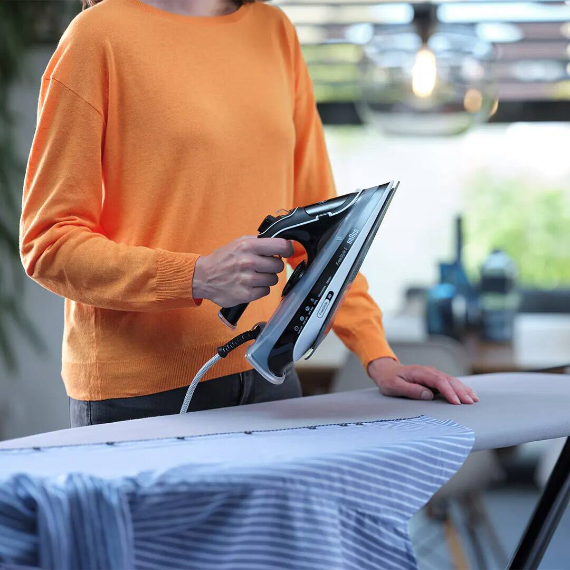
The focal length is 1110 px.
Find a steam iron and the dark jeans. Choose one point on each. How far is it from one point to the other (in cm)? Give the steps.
Steam iron: pixel (315, 275), depth: about 139.1 cm
Dark jeans: pixel (176, 397), depth: about 149.5 cm
Difference across the image: about 24.7 cm
Depth difference = 149.5 - 139.1 = 10.4 cm
Straight-line distance = sqrt(difference across the image^2 + depth difference^2) = sqrt(24.7^2 + 10.4^2) = 26.8 cm
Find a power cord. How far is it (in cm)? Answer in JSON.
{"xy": [216, 358], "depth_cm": 145.1}
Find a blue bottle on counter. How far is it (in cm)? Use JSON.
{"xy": [498, 297], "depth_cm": 317.0}
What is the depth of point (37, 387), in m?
3.201
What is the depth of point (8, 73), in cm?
297.5
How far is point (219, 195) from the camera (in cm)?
148.9
